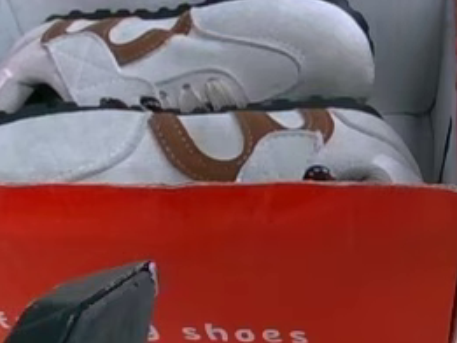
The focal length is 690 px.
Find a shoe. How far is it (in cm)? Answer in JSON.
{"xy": [281, 42], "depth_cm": 26.0}
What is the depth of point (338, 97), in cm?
26.6
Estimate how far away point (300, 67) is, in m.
0.261
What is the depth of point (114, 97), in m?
0.257
